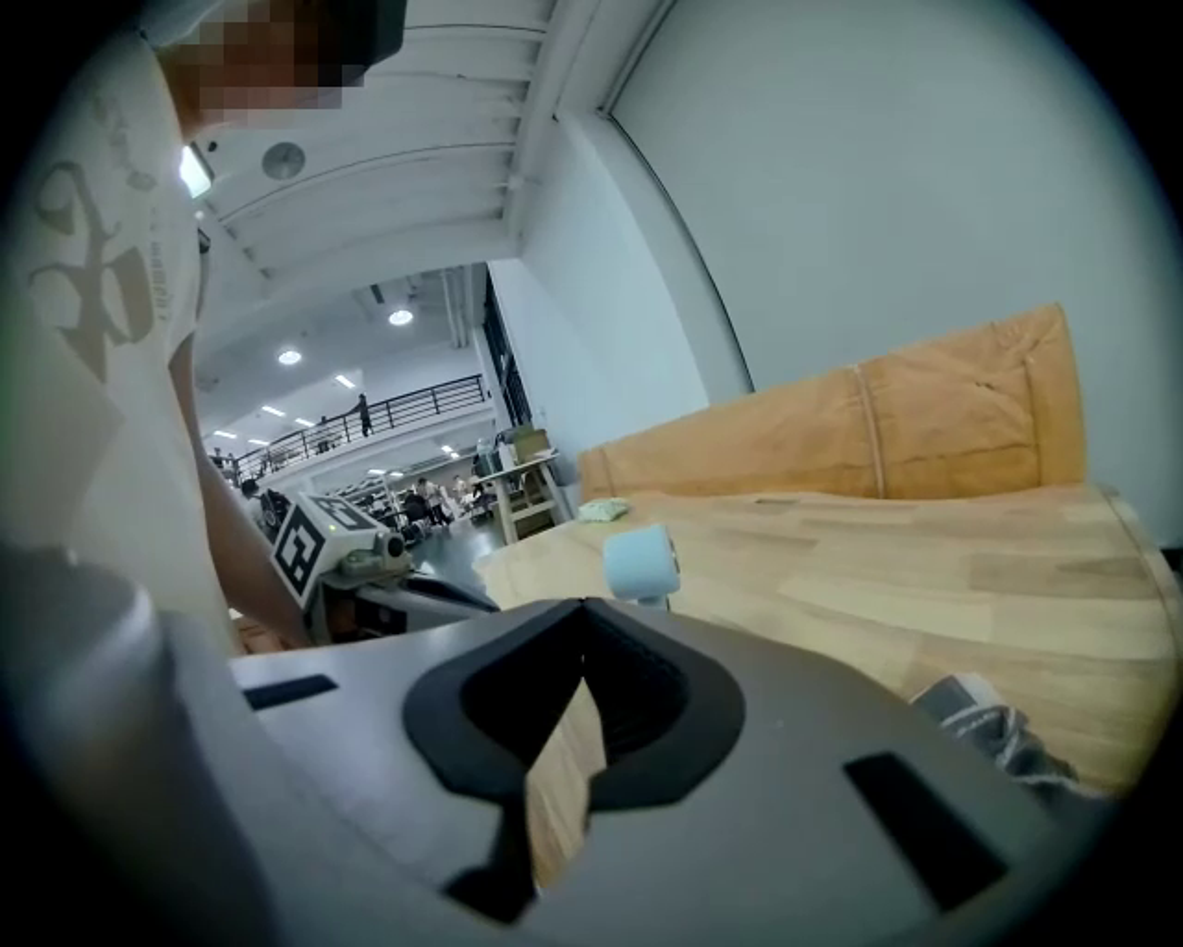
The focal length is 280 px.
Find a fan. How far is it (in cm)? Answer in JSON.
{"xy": [644, 561], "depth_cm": 21.0}
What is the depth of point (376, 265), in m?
1.438
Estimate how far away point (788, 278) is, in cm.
62.9
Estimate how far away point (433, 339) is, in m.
5.260
